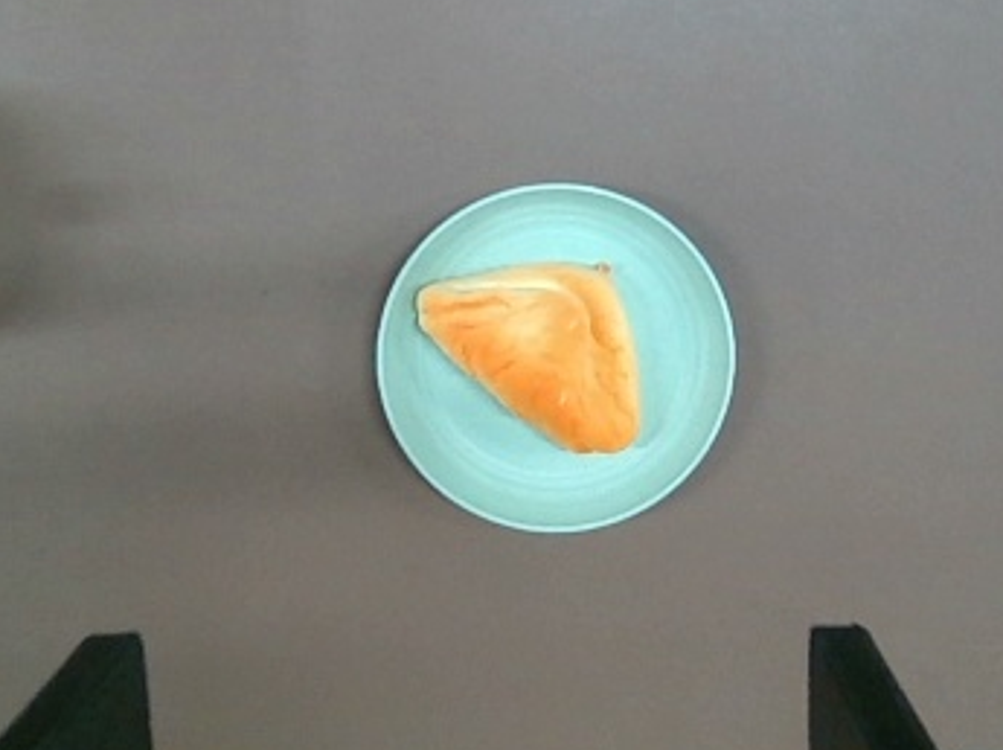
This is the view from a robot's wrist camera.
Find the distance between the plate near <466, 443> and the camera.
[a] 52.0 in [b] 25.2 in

[b] 25.2 in

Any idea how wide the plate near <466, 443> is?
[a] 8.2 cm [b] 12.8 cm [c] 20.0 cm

[c] 20.0 cm

